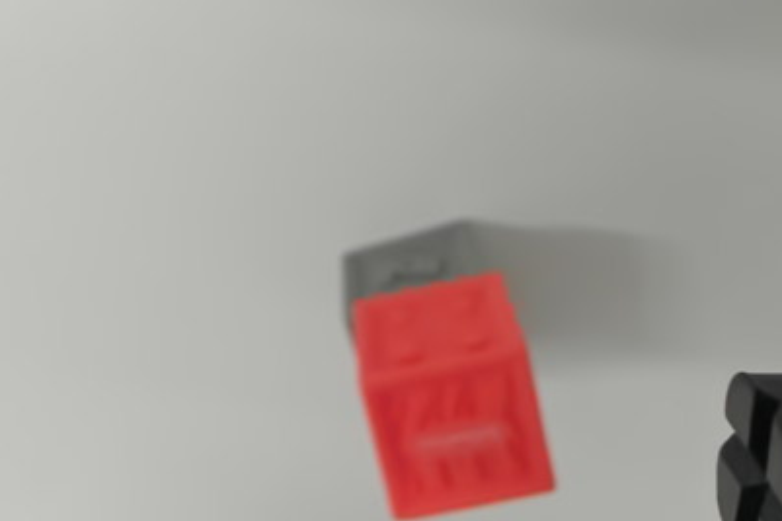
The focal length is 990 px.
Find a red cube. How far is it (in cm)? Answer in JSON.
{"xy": [443, 350], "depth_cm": 31.8}
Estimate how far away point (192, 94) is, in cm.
38.9
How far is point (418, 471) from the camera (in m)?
0.32
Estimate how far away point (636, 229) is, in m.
0.41
